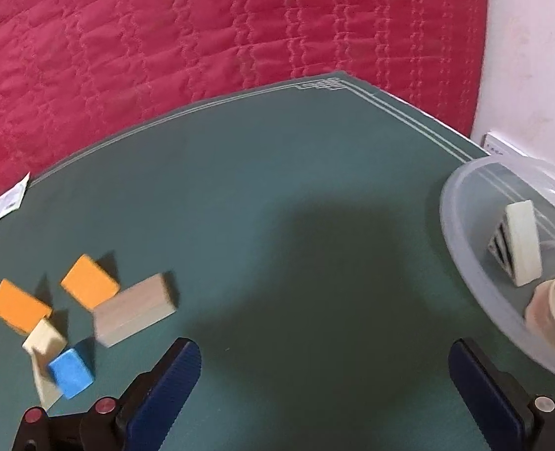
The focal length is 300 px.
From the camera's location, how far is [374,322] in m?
0.17

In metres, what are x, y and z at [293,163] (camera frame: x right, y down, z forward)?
(0.015, -0.062, 0.304)

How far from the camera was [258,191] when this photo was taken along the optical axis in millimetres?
276

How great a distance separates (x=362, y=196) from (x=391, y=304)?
109 mm

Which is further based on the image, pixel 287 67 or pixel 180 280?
pixel 287 67

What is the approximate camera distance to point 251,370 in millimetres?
156

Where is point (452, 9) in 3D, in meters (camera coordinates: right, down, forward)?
(0.405, -0.567, 0.531)

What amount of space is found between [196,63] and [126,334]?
48.7 cm

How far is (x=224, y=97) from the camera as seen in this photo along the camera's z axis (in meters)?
0.50

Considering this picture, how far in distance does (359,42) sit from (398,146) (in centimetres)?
39.4

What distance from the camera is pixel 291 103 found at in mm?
433

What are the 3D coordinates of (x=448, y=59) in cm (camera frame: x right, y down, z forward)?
(42.2, -45.3, 62.1)

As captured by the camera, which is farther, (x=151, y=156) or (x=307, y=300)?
(x=151, y=156)

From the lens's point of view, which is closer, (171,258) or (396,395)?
(396,395)

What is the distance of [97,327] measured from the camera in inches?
6.86

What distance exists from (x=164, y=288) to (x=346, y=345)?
0.398 ft

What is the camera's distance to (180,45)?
1.517 ft

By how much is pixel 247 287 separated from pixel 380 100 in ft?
1.18

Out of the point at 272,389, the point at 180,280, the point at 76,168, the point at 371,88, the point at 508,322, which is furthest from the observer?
the point at 371,88

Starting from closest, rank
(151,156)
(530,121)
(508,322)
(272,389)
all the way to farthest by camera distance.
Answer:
(508,322) → (272,389) → (151,156) → (530,121)

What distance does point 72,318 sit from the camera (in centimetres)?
20.0

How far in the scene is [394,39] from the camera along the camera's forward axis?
56.3cm
